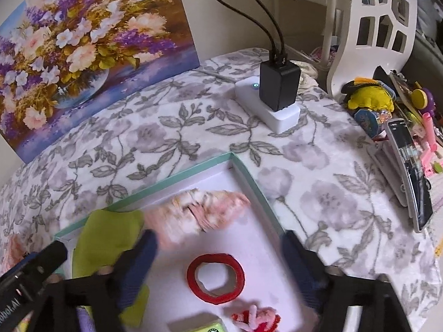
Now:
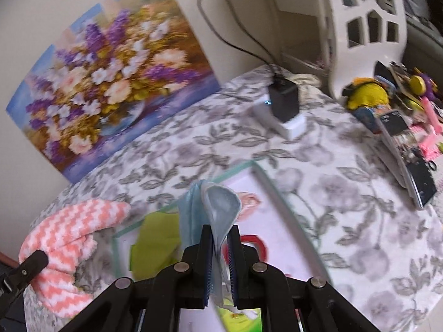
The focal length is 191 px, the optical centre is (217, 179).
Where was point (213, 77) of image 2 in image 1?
[193, 52]
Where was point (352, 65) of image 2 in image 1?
[354, 64]
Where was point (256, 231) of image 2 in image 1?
[230, 247]
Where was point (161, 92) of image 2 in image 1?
[130, 62]
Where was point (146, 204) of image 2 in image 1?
[94, 197]
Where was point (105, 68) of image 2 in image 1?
[72, 29]
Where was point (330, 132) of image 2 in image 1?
[326, 131]
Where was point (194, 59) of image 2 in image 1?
[174, 28]
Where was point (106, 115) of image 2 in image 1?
[65, 85]
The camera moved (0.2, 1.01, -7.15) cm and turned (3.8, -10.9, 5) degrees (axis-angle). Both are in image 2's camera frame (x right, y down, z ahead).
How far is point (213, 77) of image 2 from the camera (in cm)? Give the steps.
In image 1: (193, 52)
Lens distortion: too large to triangulate
Depth ≈ 44.9 cm
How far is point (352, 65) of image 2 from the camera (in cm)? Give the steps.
In image 1: (354, 64)
Lens distortion: too large to triangulate
Depth ≈ 27.1 cm
